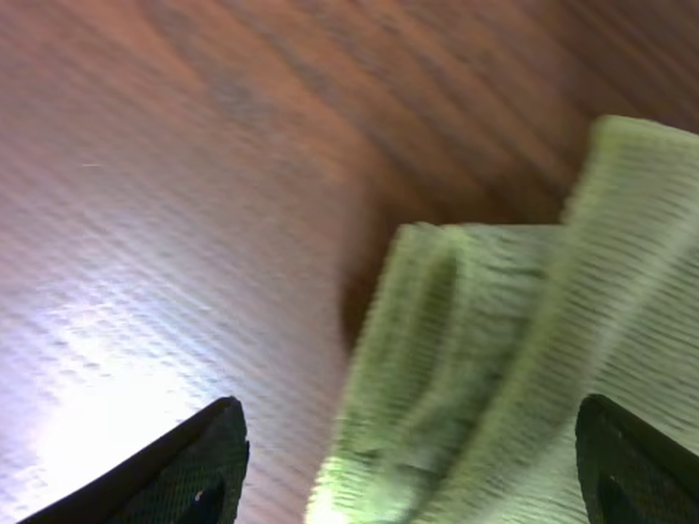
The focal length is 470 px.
lateral correction for the green cloth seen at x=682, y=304 - Right.
up-down alignment to the green cloth, tool frame - Up: 0.7 centimetres.
the green cloth approach depth from the fingertips - 4.0 centimetres.
